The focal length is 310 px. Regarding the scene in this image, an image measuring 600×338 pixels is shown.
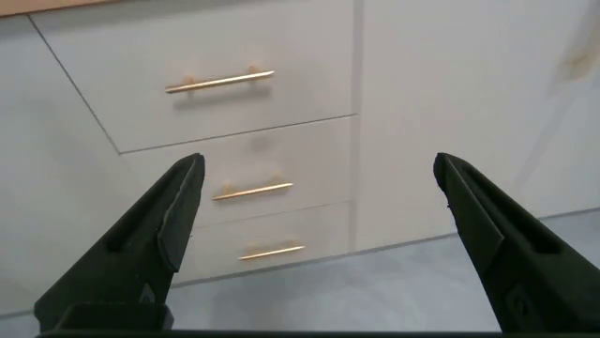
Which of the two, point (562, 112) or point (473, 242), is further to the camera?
point (562, 112)

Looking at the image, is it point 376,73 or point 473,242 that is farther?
point 376,73

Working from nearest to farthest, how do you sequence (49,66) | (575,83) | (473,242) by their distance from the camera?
(473,242), (49,66), (575,83)

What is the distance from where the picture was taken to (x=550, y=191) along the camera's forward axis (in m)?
0.797

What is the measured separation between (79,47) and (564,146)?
91.5 cm

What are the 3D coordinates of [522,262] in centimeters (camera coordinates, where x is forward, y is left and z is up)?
(7.7, -5.7, -2.4)

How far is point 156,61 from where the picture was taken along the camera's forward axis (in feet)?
1.307

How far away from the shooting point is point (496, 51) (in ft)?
1.581

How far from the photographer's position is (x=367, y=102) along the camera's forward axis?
20.03 inches

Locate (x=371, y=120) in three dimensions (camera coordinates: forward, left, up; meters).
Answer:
(0.536, -0.127, 0.082)

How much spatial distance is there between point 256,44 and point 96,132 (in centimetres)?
27.1

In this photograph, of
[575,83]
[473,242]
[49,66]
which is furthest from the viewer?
[575,83]

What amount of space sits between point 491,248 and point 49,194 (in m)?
0.645

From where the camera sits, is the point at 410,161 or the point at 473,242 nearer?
the point at 473,242

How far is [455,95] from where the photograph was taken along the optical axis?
1.743ft

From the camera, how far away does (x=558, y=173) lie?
745 millimetres

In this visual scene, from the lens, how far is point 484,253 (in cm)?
9.2

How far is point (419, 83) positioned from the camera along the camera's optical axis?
500 millimetres

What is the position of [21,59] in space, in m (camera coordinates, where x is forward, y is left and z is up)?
(0.367, 0.335, 0.130)

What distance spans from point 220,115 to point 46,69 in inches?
8.67

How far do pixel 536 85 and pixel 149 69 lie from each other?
637mm

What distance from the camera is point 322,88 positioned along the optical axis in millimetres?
474

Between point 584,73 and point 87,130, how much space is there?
0.827 metres
